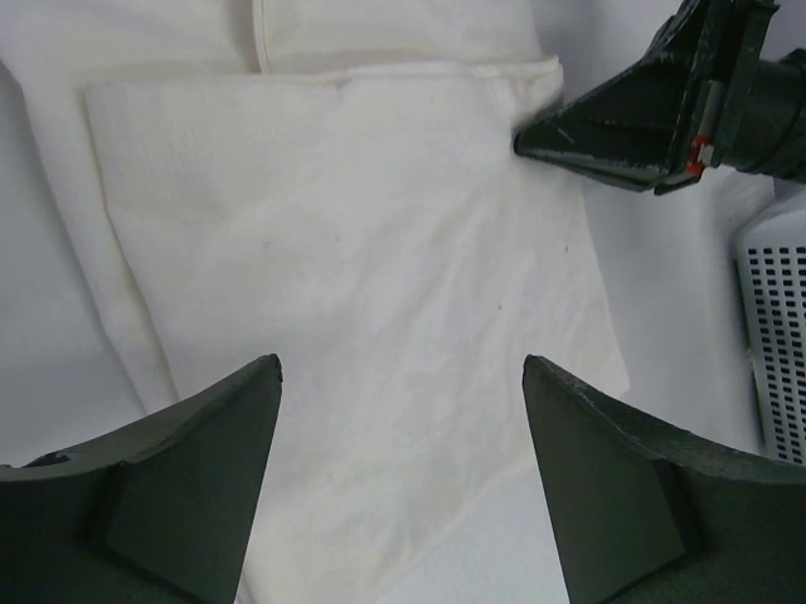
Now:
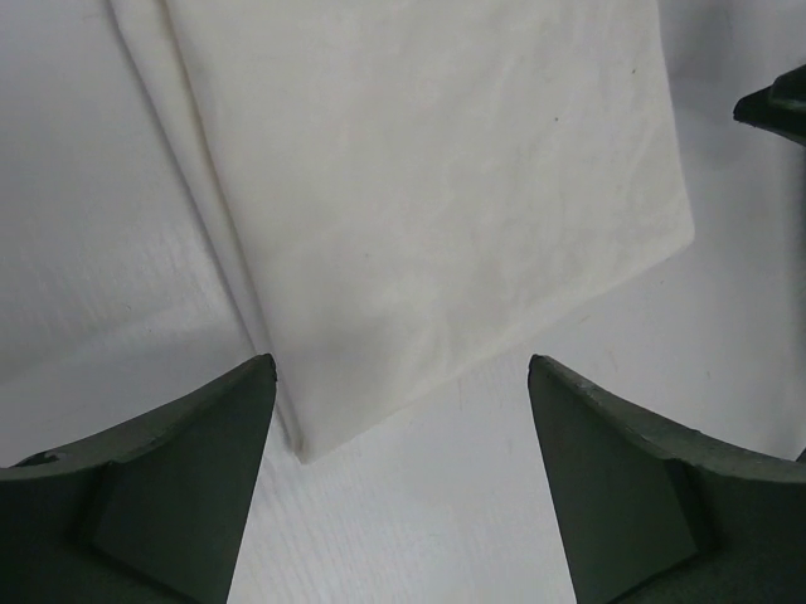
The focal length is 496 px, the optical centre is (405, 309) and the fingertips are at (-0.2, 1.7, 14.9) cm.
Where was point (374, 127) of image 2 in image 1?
[335, 360]
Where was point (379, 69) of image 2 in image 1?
[338, 309]
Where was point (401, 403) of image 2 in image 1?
[367, 600]
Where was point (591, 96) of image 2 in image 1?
[529, 279]
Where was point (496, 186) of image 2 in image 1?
[447, 382]
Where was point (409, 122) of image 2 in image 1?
[366, 347]
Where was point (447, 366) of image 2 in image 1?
[409, 556]
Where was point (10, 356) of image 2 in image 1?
out of view
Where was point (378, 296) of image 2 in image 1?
[341, 510]
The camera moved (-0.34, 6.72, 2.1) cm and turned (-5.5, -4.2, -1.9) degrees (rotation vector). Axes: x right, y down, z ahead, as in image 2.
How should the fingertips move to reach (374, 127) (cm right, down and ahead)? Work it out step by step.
Match in image 1: (335, 360)
Lens distortion: small
Corrected for the turn = (335, 360) rotated by (5.5, 4.2, 1.9) degrees = (371, 310)
Parallax in y = 310 - 127 = 183 px
Pixels from centre = 310 - 309 = 1 px
Depth = (focal length * move down - pixels from centre * move ahead) / parallax = (496 * 6.72 - 1 * 2.1) / 183 = (3333.12 - 2.1) / 183 = 3331.02 / 183 = 18.2 cm
Right of the camera = (x - centre x) * depth / focal length = (374 - 405) * 18.2 / 496 = -1.1 cm
Down from the camera = (y - centre y) * depth / focal length = (127 - 309) * 18.2 / 496 = -6.7 cm
From the fingertips = (right, down, depth) - fingertips = (-1.1, -6.7, 18.2) - (-0.2, 1.7, 14.9) = (-0.9, -8.4, 3.3) cm
Between the fingers? no
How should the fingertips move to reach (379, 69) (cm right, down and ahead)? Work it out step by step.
Match in image 1: (338, 309)
Lens distortion: small
Corrected for the turn = (338, 309) rotated by (5.5, 4.2, 1.9) degrees = (375, 260)
Parallax in y = 260 - 69 = 191 px
Pixels from centre = 260 - 309 = -49 px
Depth = (focal length * move down - pixels from centre * move ahead) / parallax = (496 * 6.72 - (-49) * 2.1) / 191 = (3333.12 - (-102.9)) / 191 = 3436.02 / 191 = 18.0 cm
Right of the camera = (x - centre x) * depth / focal length = (379 - 405) * 18.0 / 496 = -0.9 cm
Down from the camera = (y - centre y) * depth / focal length = (69 - 309) * 18.0 / 496 = -8.7 cm
From the fingertips = (right, down, depth) - fingertips = (-0.9, -8.7, 18.0) - (-0.2, 1.7, 14.9) = (-0.7, -10.4, 3.1) cm
Between the fingers? no
